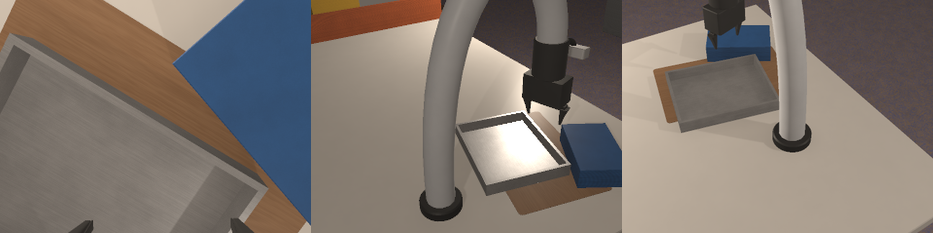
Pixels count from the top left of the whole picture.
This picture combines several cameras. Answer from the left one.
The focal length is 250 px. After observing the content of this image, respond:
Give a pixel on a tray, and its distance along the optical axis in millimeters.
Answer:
(76, 167), 252 millimeters

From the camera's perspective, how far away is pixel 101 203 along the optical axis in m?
0.257

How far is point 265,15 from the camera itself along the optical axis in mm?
167

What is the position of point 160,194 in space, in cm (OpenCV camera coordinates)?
(0.6, 7.7, 24.9)

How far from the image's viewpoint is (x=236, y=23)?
0.558 feet

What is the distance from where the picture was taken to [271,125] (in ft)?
0.593

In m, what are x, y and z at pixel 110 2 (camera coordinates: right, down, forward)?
(-0.039, -0.102, 0.224)

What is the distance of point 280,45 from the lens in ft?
0.558

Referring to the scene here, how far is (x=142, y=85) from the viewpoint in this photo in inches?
9.23

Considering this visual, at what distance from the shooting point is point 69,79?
0.237m

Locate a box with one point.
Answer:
(302, 97)

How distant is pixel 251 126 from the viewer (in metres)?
0.182
